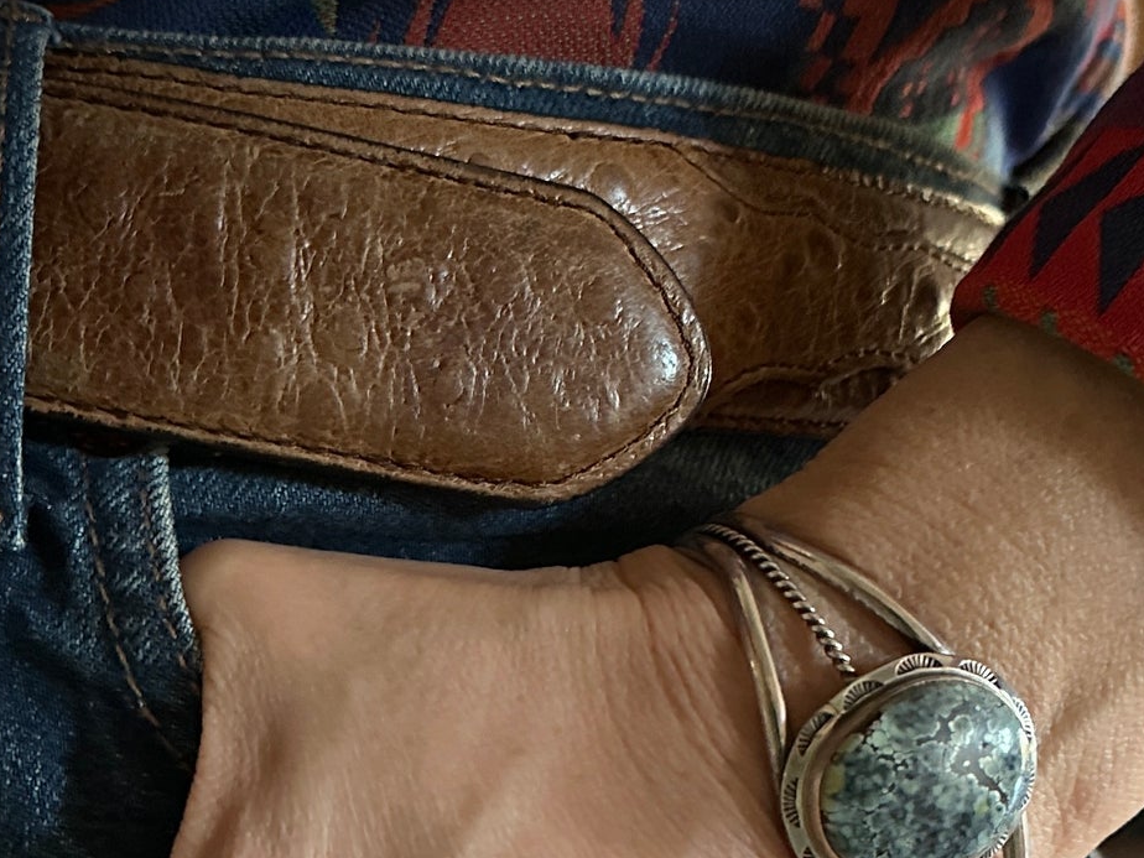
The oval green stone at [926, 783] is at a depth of 10.6 inches.
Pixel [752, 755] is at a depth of 10.9 inches.
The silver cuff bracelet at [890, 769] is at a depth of 10.5 inches.
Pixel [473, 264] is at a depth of 10.8 inches.
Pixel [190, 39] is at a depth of 10.8 inches.
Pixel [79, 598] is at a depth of 10.6 inches.
